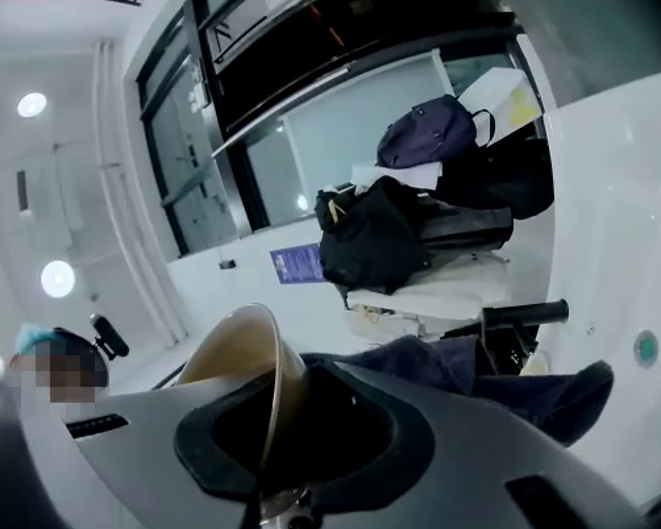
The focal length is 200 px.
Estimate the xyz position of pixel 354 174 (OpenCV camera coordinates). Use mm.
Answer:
(113, -402, 848)

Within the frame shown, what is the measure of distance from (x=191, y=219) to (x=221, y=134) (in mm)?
1579

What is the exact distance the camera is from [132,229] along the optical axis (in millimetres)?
2288

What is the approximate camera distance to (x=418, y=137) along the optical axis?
63.5 centimetres

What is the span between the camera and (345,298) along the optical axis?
3.777ft

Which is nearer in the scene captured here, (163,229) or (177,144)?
(177,144)

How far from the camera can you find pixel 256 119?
4.624ft

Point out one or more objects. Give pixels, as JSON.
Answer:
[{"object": "bowl", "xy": [228, 367]}, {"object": "limp cloth", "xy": [537, 396]}]

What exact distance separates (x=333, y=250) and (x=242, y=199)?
1.368 metres

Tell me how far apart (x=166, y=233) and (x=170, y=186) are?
79.4cm

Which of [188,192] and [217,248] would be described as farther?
[188,192]

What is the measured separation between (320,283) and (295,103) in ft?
4.666

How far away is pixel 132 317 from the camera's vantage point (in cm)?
221.0

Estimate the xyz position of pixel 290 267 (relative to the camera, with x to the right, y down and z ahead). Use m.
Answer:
(-0.308, 0.025, 1.506)

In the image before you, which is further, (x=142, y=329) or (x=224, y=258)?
(x=142, y=329)

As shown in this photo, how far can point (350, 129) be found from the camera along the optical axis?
1.303 meters

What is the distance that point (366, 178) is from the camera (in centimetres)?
80.0

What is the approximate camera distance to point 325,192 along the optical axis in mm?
941
